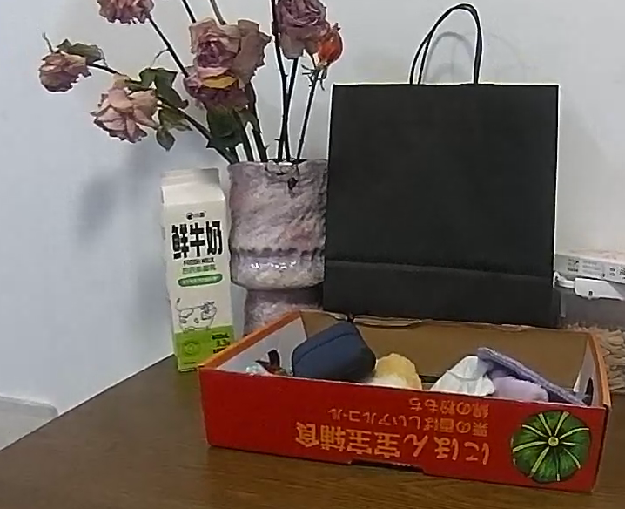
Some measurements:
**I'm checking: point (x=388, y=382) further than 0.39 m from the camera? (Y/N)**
Y.

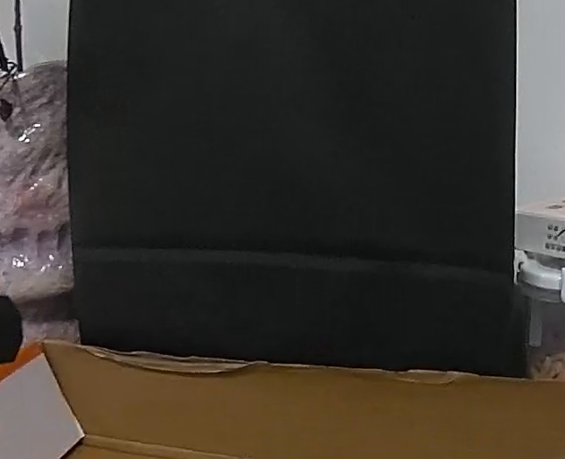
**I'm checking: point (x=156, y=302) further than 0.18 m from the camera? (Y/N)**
Y.

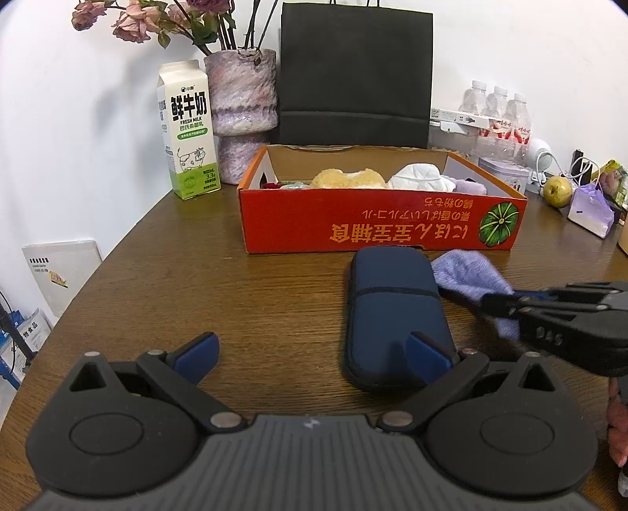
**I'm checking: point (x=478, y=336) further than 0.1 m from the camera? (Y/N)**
Y.

